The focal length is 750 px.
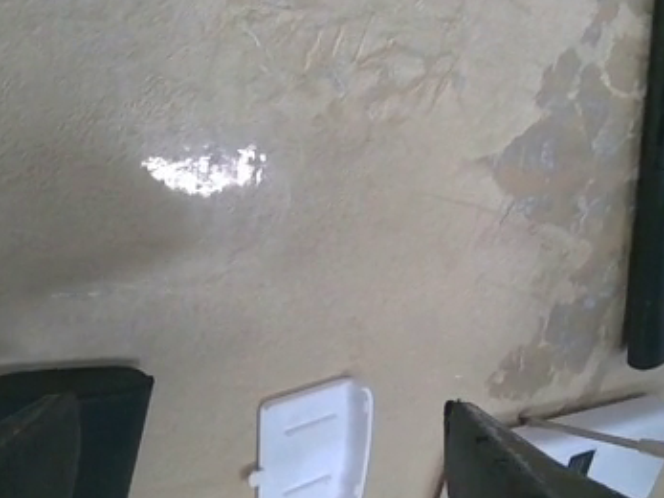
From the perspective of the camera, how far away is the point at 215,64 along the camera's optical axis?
164 mm

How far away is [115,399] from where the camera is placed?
16.9 centimetres

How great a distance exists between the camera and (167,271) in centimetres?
17.6

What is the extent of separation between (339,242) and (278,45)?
5.7 cm

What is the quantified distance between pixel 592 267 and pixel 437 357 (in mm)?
76

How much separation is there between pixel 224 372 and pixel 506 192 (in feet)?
0.341

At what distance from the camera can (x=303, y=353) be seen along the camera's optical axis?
211 mm

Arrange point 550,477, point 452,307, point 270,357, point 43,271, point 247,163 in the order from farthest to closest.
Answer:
point 452,307 → point 270,357 → point 247,163 → point 43,271 → point 550,477

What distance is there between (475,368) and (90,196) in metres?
0.153

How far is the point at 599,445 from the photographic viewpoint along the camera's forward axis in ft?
0.970

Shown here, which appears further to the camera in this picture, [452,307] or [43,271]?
[452,307]

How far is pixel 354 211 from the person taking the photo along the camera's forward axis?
203mm

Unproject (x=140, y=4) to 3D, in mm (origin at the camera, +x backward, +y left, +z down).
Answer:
(-151, 39, -49)

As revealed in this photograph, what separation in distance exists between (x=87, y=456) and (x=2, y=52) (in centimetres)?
9.1

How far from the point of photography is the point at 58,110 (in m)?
0.148

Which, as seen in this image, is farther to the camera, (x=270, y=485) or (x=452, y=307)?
(x=452, y=307)

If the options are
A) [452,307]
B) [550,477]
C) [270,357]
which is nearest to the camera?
[550,477]

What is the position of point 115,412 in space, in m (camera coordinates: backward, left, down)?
(-0.170, 0.051, 0.038)

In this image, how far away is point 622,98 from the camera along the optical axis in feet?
0.828

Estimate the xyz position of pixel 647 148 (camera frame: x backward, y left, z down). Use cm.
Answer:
(-26.4, -10.9, -3.4)

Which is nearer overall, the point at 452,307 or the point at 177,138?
the point at 177,138

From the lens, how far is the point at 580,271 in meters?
0.275

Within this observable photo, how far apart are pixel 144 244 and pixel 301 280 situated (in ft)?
0.155
